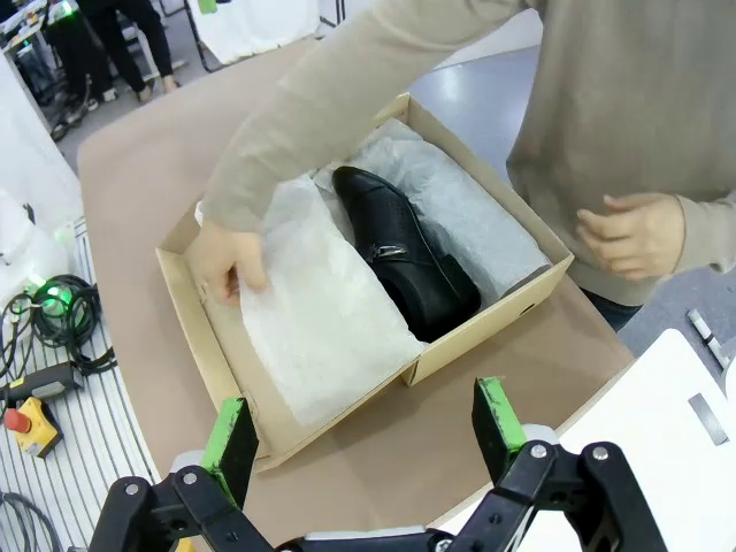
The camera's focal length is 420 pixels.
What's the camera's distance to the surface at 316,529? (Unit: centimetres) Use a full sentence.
From the lens, the surface at 316,529 is about 40.0 cm away.
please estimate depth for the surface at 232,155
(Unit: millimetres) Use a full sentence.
The surface at 232,155 is at a depth of 407 mm.
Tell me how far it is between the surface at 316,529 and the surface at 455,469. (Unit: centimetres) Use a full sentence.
A straight line from the surface at 316,529 to the surface at 455,469 would be 16.3 cm long.
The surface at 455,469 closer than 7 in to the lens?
nope
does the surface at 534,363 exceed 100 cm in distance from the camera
nope
